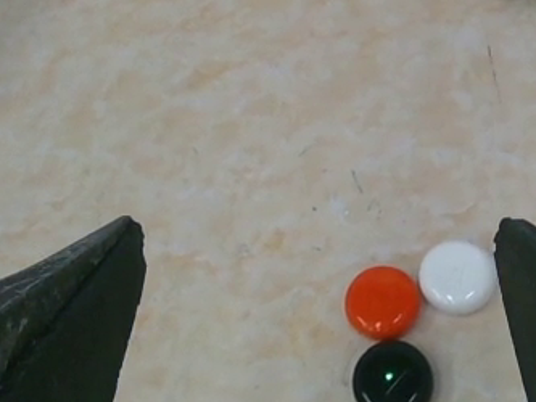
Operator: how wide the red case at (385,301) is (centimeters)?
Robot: Approx. 4.8 cm
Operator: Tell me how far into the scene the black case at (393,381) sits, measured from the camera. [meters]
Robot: Approx. 0.371 m
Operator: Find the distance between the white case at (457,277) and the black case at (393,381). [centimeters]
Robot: Approx. 7.7 cm
